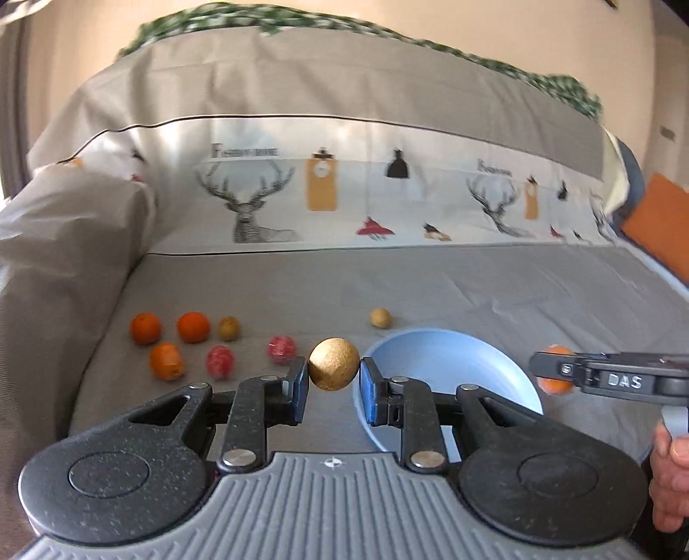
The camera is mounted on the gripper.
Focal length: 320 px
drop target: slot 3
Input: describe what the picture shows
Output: A black gripper holds a round tan item over a fabric-covered seat with small round fruits and a blue dish, while another gripper at right holds an orange one.
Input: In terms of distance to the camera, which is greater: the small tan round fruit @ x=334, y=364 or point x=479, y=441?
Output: the small tan round fruit @ x=334, y=364
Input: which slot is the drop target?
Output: The drop target is slot 3.
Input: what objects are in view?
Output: small fruits, a plate, grippers, a covered sofa
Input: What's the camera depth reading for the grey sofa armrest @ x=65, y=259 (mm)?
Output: 226 mm
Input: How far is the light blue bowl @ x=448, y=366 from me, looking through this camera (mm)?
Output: 344 mm
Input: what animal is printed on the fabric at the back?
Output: a deer with antlers
